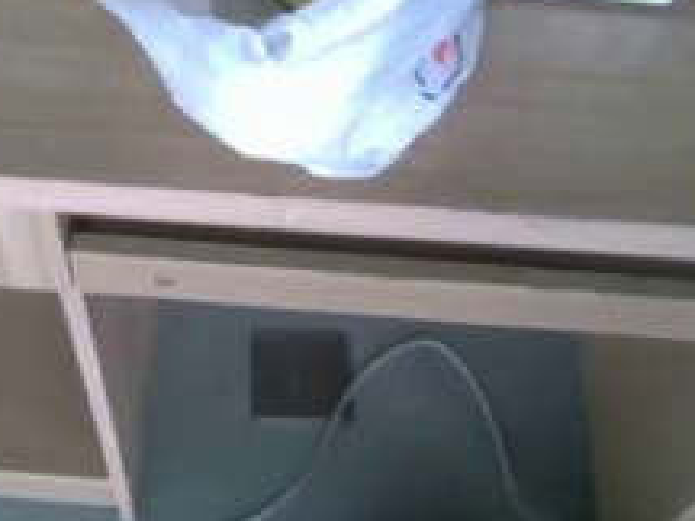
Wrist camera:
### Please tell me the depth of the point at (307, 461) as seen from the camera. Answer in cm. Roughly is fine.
Maybe 115 centimeters.

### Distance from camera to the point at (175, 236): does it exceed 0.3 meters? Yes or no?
yes

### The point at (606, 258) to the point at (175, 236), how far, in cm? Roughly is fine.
Straight line: 24 centimeters.

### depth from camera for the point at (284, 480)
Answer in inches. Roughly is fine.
Depth: 45 inches.

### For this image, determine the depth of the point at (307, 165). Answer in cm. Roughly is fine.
47 centimeters, roughly.

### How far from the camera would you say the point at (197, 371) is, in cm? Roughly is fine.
Depth: 119 centimeters.

